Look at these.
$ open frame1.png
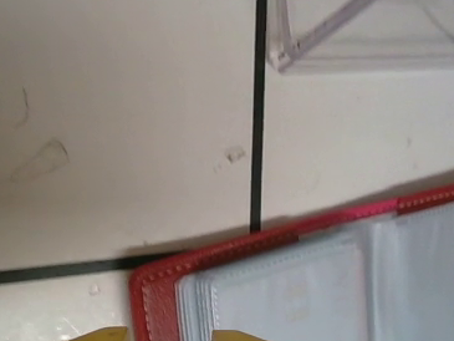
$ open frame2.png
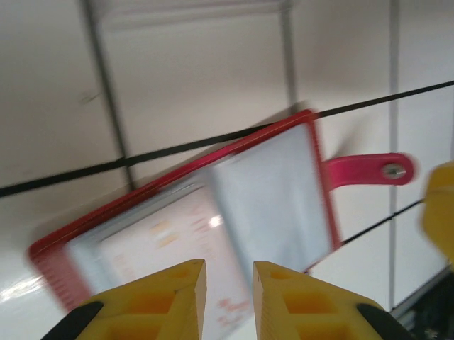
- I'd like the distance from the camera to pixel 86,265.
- 118 mm.
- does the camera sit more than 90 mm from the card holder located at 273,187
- Yes.
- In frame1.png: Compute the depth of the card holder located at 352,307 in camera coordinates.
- 170 mm.
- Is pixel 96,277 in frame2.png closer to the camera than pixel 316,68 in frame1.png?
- Yes.
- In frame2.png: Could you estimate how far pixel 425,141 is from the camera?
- 245 mm.
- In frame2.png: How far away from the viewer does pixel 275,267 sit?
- 83 mm.
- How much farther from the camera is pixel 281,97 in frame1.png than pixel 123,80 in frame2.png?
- 37 mm.
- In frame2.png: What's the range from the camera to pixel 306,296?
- 70 mm.
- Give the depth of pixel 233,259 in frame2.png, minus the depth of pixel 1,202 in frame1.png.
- 36 mm.
